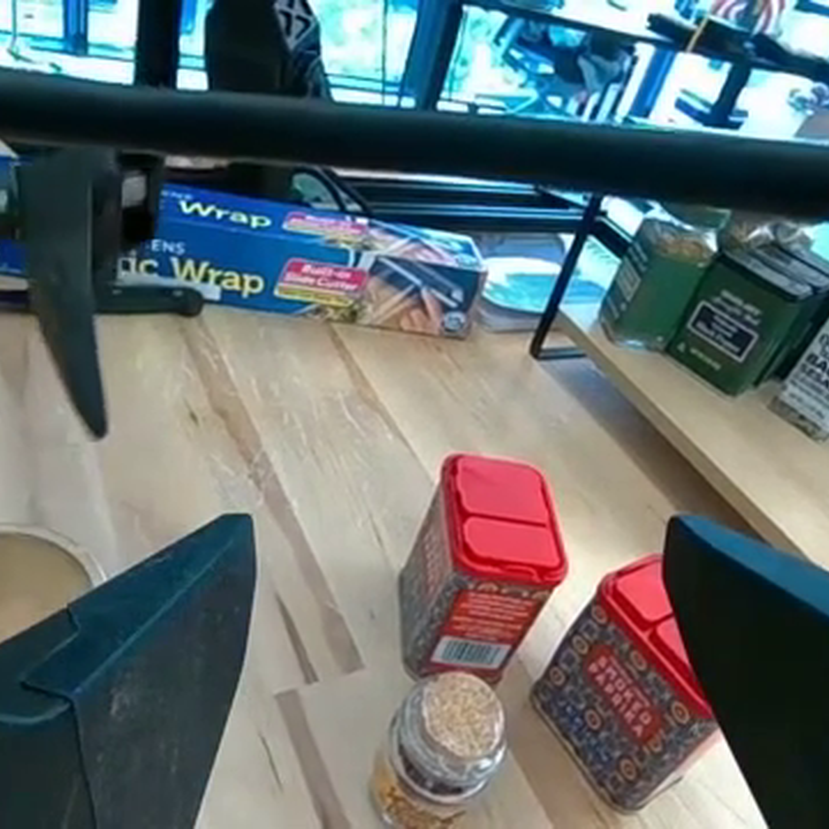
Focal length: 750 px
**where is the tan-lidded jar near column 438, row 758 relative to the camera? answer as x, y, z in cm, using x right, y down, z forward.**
(1.5, 11.3, 24.7)

